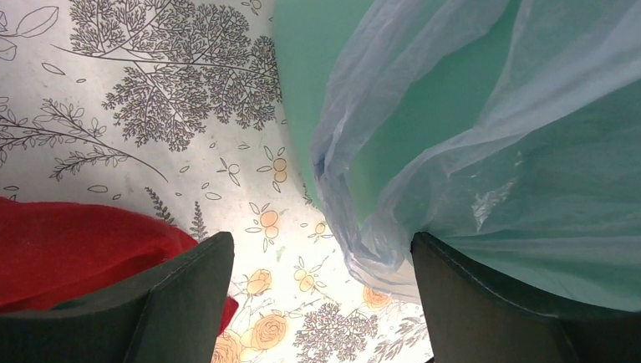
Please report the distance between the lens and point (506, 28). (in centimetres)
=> Looks like 11.3 centimetres.
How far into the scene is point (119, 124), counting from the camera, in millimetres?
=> Approximately 188 millimetres.
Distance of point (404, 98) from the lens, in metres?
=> Maybe 0.131 metres.
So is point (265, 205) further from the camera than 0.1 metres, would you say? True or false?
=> True
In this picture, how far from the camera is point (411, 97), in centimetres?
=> Close to 13.0 centimetres.
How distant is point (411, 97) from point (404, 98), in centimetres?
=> approx 0.3 centimetres
